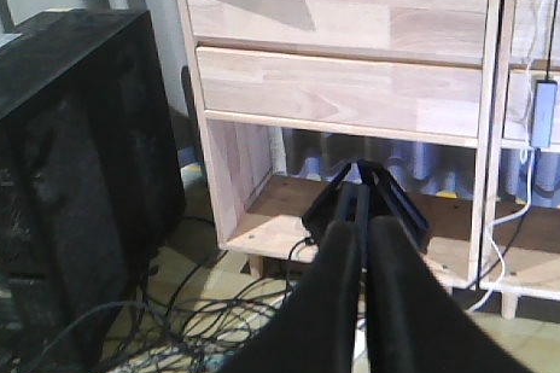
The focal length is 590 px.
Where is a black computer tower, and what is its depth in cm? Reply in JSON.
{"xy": [89, 197], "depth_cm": 120.5}
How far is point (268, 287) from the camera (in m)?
1.422
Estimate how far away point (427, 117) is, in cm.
111.2
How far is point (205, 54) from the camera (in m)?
1.170
